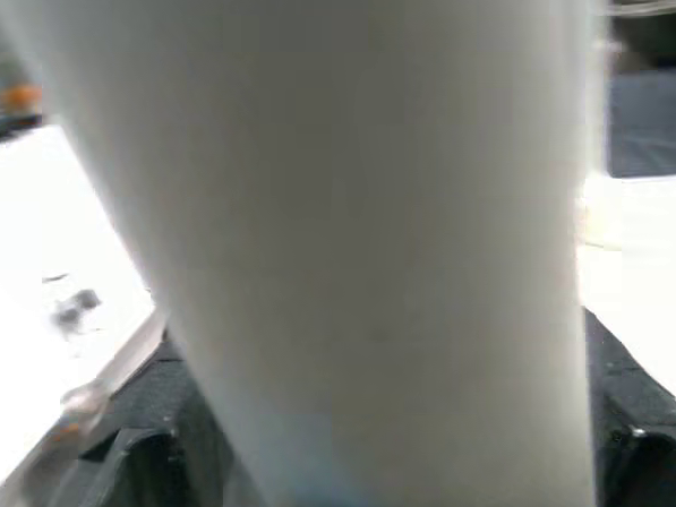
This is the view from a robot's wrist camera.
**Question:** I want to know how far the white leg at [354, 240] is from the camera.
**Answer:** 0.053 m.

**Question:** What's the camera's distance to the spot at [294, 162]?
**Answer:** 0.052 m.

**Question:** What's the camera depth reading for the spot at [476, 74]?
**Answer:** 0.053 m.

**Question:** Looking at this photo, what's the depth of the spot at [392, 307]?
**Answer:** 0.055 m.

